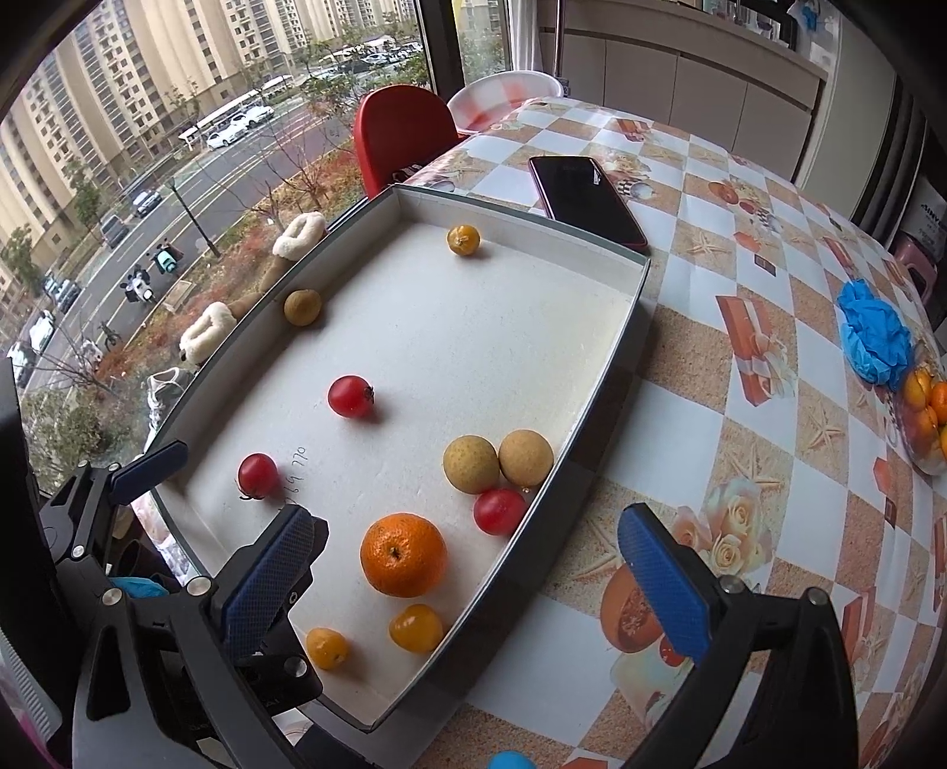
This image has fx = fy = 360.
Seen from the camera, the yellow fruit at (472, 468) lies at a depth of 0.15 metres.
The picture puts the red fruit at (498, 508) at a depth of 0.15 metres.
